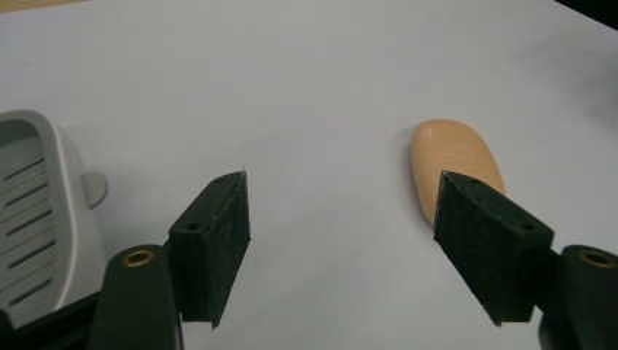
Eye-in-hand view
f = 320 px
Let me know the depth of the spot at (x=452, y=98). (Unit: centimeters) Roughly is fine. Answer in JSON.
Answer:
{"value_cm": 28}
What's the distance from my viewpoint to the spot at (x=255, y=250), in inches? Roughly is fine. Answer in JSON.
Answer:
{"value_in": 7}
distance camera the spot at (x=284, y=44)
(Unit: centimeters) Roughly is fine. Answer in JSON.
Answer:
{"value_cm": 31}
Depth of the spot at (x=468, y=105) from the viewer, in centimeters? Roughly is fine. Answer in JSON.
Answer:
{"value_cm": 28}
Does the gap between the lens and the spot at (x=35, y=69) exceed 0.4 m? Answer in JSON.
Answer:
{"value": false}
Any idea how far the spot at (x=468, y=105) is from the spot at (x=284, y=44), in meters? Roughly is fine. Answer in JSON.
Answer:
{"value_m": 0.18}
